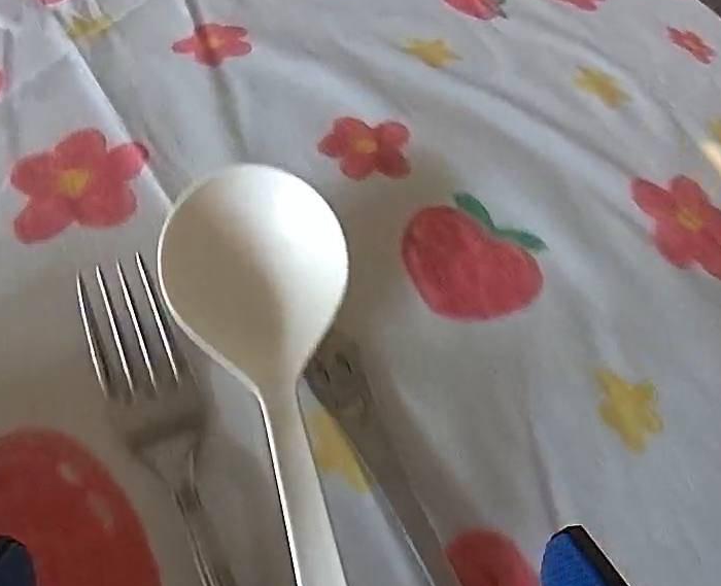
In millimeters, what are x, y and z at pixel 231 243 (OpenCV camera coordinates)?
(-38, -15, 186)

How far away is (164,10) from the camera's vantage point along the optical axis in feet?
0.937

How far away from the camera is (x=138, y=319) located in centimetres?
18.8

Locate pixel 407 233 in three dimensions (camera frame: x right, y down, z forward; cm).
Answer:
(1.6, -2.1, 21.8)

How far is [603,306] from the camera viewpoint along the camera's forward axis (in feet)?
0.694

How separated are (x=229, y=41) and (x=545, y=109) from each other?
0.476ft

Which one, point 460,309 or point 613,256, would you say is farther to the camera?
point 613,256

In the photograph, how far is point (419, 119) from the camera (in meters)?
0.253

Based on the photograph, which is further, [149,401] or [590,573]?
[149,401]

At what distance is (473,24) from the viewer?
0.302 metres

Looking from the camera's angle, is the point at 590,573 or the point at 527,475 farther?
the point at 527,475

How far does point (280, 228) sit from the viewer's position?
190 mm

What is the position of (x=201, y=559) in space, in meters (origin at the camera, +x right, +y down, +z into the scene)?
(-0.041, 0.069, 0.150)

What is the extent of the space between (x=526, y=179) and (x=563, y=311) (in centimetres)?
6.0

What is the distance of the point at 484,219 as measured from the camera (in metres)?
0.226

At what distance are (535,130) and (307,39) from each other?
0.362ft

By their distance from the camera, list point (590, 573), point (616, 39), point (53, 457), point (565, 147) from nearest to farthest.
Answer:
point (590, 573) < point (53, 457) < point (565, 147) < point (616, 39)

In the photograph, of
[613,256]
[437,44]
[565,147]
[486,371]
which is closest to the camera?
[486,371]

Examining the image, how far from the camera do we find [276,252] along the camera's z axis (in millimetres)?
190

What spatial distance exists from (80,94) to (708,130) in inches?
11.81

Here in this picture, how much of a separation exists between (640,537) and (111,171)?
0.219 meters

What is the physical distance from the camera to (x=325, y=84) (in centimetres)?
26.0

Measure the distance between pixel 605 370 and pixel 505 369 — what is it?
0.118 ft
